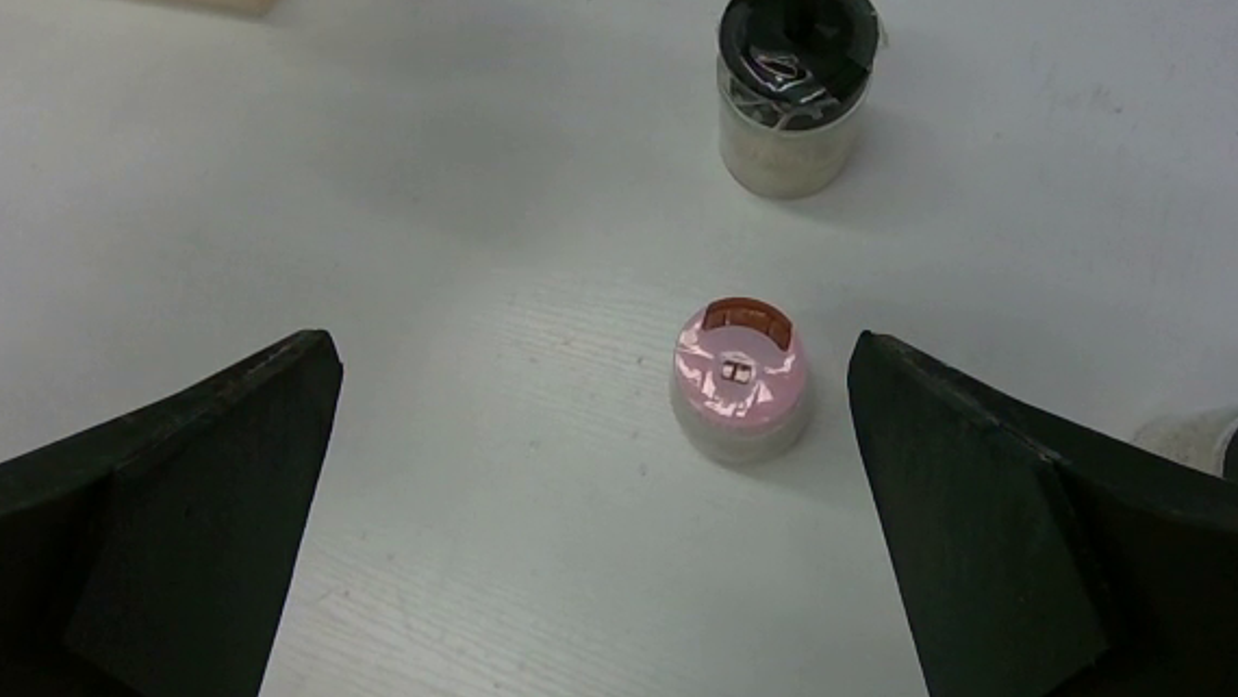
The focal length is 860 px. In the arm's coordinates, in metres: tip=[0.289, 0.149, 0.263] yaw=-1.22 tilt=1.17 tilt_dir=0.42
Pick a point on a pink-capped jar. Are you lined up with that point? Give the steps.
Pink-capped jar: pixel (741, 407)
Spot straight below the gripper: (688, 446)
Error right in the picture ≈ 0.026 m
Error up in the picture ≈ 0.007 m
Picture right, in the arm's axes = (cos(yaw), sin(yaw)) = (cos(-1.22), sin(-1.22)) = (0.344, -0.939)
Picture up, in the arm's axes = (-sin(yaw), cos(yaw)) = (0.939, 0.344)
Move = error right · picture right + error up · picture up = 0.026 · (0.344, -0.939) + 0.007 · (0.939, 0.344) = (0.016, -0.022) m
New position = tip + move = (0.289, 0.149) + (0.016, -0.022) = (0.305, 0.127) m
Length of the move = √(0.016² + (-0.022)²) = 0.027 m
Lined up (within 0.02 m)? 0.027 ≥ 0.02, so no
